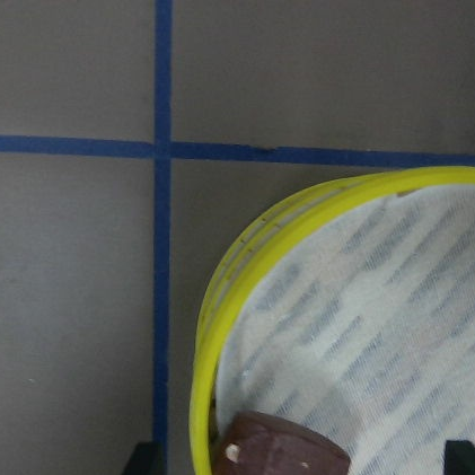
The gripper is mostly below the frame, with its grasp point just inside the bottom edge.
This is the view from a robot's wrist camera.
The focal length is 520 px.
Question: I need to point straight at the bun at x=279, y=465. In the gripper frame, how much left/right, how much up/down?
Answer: 0.004 metres left; 0.031 metres down

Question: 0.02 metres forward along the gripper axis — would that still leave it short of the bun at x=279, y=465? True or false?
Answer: True

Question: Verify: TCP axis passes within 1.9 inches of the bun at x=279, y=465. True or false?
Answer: True

